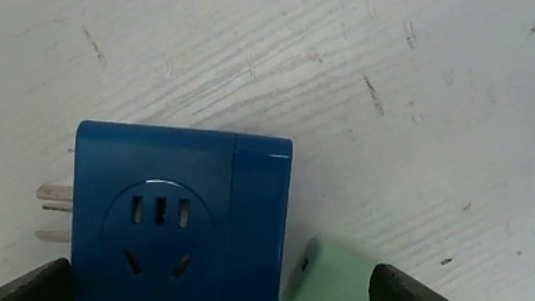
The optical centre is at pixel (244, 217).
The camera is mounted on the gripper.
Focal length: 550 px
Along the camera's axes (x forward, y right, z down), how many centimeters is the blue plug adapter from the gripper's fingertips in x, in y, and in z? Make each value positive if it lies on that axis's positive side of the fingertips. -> (-0.1, -1.2, -1.3)
